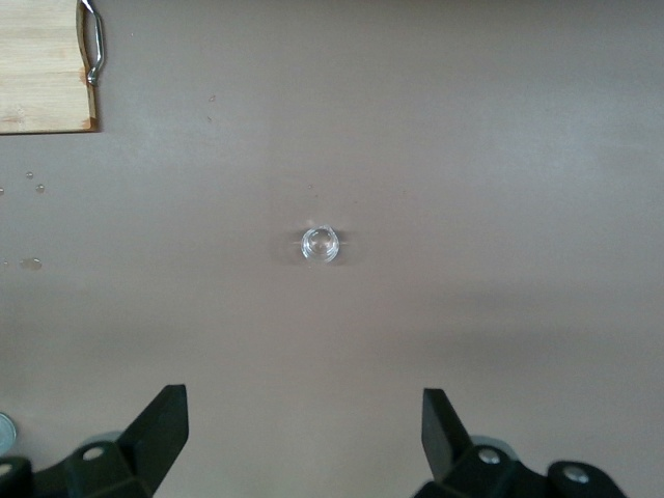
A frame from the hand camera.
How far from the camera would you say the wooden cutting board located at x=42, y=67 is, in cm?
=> 52.3 centimeters
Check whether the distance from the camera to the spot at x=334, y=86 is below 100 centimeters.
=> Yes
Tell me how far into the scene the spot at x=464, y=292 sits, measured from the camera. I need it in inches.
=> 23.0 inches
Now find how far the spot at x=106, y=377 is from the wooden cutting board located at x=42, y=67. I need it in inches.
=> 17.4 inches
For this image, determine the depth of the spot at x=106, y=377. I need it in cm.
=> 60.3 centimeters
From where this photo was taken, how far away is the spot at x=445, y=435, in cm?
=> 11.9 centimeters
